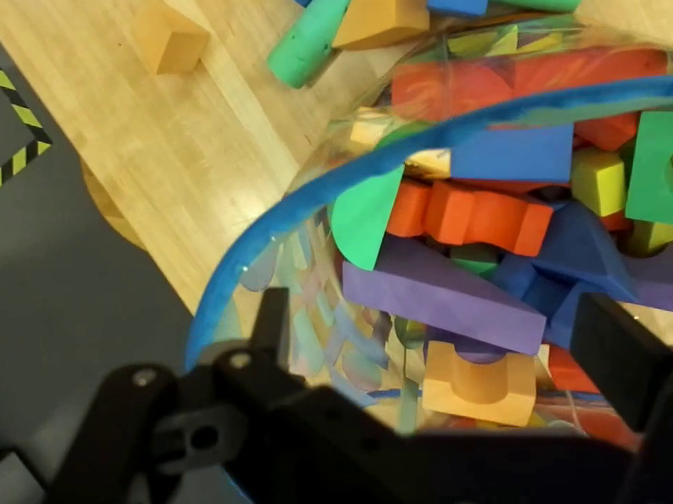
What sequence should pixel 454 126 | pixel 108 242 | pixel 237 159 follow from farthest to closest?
pixel 108 242 → pixel 237 159 → pixel 454 126

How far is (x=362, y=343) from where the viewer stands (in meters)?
0.419

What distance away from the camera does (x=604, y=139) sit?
344 mm

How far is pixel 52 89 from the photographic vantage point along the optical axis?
0.526 metres

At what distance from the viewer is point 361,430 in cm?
8.6

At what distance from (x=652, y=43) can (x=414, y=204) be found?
167 mm

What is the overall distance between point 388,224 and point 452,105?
9.5 cm

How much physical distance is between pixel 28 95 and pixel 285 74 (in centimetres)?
153.9

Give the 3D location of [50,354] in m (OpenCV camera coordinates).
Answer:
(-1.094, 0.394, 2.003)

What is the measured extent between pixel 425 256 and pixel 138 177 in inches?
12.38

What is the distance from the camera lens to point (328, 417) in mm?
88

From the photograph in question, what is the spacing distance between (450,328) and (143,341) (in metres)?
1.681

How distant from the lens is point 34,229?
180.5 cm

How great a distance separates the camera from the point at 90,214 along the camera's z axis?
1723mm

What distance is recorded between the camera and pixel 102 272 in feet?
5.894

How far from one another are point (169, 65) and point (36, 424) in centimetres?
222.3

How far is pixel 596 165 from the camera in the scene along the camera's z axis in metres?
0.349

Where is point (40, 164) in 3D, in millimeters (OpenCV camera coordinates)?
(-962, -286, 1701)

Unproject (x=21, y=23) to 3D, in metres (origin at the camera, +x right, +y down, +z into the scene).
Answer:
(-0.306, -0.223, 0.509)

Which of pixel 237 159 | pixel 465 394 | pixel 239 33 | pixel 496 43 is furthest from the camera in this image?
pixel 237 159

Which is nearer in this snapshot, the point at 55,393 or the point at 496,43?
the point at 496,43

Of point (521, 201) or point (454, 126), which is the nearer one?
point (454, 126)

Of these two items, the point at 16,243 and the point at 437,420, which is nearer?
the point at 437,420
